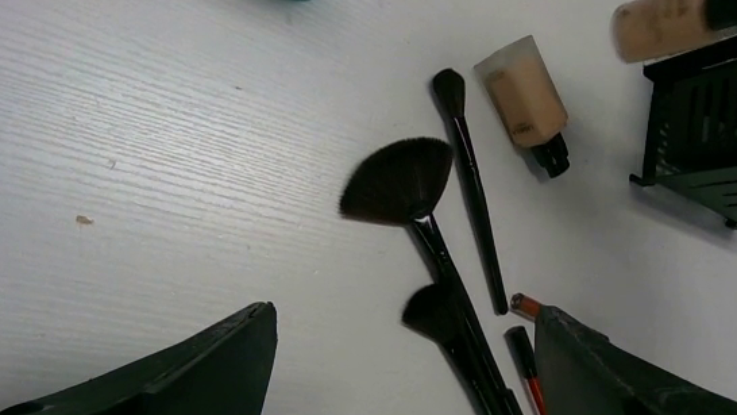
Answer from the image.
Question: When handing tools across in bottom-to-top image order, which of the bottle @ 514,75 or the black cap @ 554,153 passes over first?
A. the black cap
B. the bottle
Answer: A

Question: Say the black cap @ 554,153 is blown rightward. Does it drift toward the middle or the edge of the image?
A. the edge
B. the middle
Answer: A

